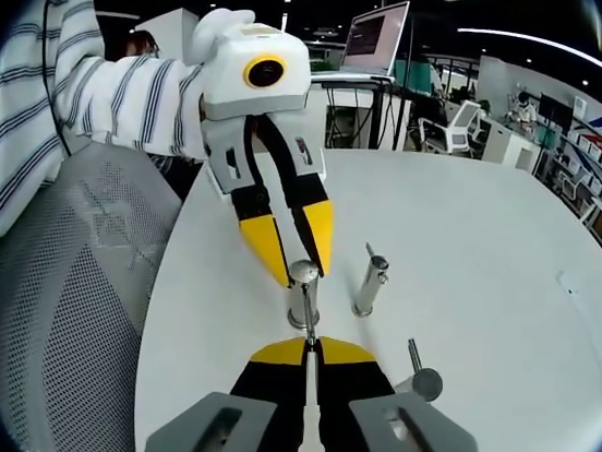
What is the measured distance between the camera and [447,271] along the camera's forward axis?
0.734 ft

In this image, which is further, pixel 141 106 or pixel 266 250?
pixel 141 106

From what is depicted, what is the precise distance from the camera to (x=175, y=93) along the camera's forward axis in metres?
0.176

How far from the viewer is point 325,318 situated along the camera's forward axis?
0.606 ft

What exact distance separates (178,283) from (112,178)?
0.551 feet

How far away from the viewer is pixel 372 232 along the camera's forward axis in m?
0.275

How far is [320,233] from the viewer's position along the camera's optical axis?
0.149m

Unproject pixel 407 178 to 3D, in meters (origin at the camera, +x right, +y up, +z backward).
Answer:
(0.200, 0.091, -0.400)

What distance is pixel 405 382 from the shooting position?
0.096m

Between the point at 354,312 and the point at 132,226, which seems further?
the point at 132,226

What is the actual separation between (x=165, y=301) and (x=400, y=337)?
8.68 inches

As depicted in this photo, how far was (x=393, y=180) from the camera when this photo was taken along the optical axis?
388 millimetres

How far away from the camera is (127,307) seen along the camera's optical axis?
188 millimetres

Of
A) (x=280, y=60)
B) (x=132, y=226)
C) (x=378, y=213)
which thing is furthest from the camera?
(x=378, y=213)

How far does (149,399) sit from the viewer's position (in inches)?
4.48

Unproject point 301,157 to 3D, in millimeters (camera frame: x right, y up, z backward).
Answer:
(0, 49, -162)

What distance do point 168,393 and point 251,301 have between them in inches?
4.44

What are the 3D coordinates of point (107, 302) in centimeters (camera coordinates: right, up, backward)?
(-19.9, -7.5, -16.5)

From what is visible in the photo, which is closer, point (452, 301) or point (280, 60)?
point (280, 60)

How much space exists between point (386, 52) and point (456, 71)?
5.253 meters

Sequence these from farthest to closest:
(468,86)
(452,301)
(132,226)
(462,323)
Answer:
1. (468,86)
2. (132,226)
3. (452,301)
4. (462,323)

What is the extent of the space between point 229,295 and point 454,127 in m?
2.265
